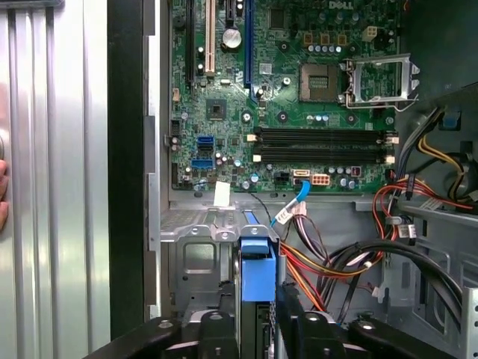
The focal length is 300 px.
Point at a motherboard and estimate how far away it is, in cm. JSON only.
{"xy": [264, 120], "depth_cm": 31.6}
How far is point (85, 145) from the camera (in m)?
0.329
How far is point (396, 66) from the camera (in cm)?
30.4
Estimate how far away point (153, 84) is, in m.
0.164
